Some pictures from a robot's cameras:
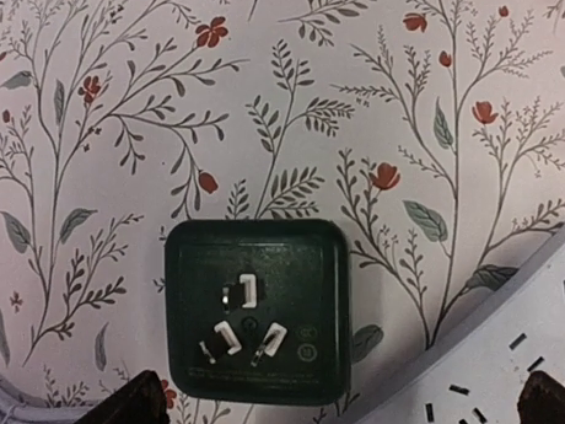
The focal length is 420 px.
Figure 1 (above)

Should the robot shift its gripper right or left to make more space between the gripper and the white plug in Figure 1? left
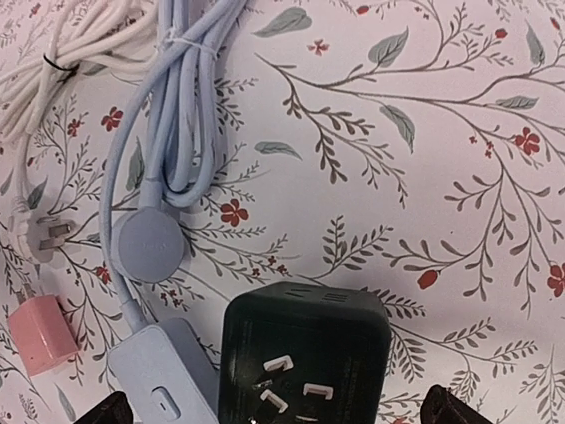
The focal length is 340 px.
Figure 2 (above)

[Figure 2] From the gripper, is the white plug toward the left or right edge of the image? left
